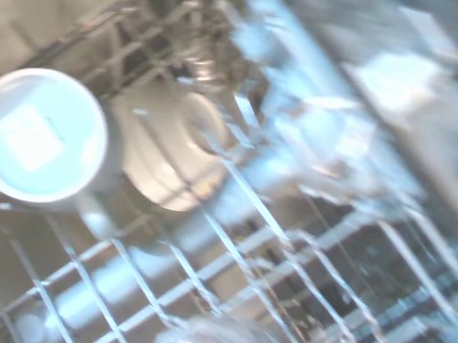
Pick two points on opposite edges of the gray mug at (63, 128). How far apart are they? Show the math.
True size ≈ 7.3 cm
Edge pixels: (28, 204), (83, 86)
Size in the image = √((83 − 28)² + (204 − 86)²) = 130 px
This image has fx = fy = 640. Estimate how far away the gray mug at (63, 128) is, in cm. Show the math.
Depth = focal length × true size / size in the image = 640 × 7.3 / 130 = 35.9 cm
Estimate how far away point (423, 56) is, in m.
0.236
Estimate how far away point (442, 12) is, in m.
0.237
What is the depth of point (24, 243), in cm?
46.7
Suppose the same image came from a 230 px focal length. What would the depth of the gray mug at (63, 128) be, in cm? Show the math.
Depth = focal length × true size / size in the image = 230 × 7.3 / 130 = 12.9 cm
